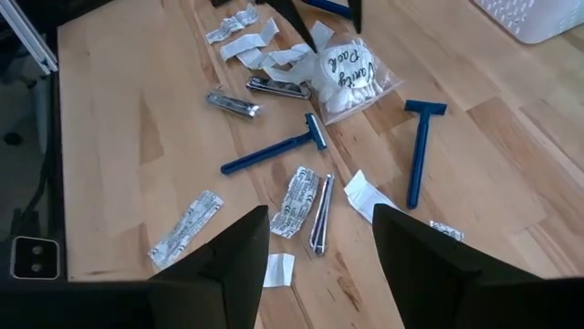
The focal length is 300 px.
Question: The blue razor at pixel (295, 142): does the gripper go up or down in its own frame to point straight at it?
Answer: down

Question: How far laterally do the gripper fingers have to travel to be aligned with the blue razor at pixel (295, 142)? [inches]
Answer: left 0.5 inches

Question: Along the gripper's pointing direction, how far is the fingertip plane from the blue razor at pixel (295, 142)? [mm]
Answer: 206 millimeters

